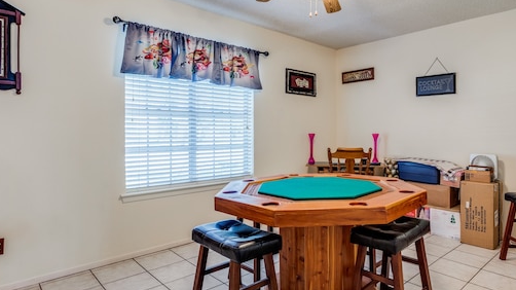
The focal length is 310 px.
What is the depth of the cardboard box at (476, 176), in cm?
334.6
